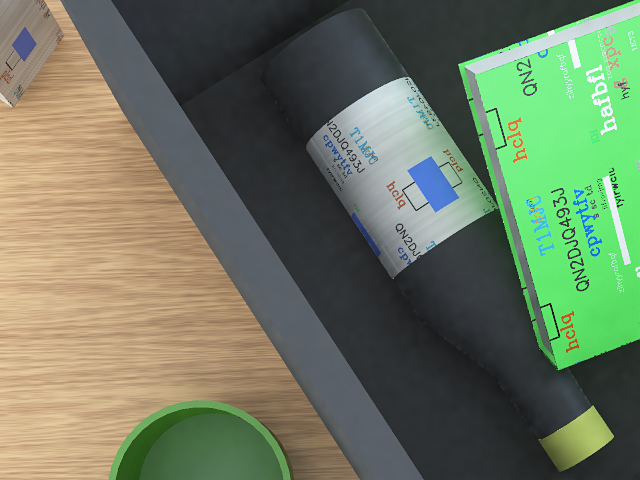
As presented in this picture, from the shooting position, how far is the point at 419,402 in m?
0.682

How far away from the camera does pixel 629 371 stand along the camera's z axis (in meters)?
0.684

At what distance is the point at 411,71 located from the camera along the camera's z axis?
0.707 metres

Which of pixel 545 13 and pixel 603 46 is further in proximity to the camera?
pixel 545 13

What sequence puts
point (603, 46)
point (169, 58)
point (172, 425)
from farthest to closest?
point (172, 425)
point (169, 58)
point (603, 46)

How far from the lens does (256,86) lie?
0.705 meters

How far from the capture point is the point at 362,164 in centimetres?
64.3

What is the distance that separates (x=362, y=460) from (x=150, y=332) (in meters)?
0.249

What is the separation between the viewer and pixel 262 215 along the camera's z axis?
695 millimetres

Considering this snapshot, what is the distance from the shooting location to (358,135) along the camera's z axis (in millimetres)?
642

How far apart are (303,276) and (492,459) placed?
0.127m

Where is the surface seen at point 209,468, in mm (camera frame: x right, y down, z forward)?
(-53, 110, 677)

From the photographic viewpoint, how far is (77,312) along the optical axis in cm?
69.2

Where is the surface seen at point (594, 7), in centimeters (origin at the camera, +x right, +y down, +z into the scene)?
(13.9, -11.7, 71.2)

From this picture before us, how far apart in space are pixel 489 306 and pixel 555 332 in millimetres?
35

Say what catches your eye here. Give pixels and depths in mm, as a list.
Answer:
- bottle [425, 217]: 635 mm

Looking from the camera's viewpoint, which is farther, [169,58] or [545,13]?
[545,13]

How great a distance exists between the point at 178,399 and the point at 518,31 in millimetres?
250
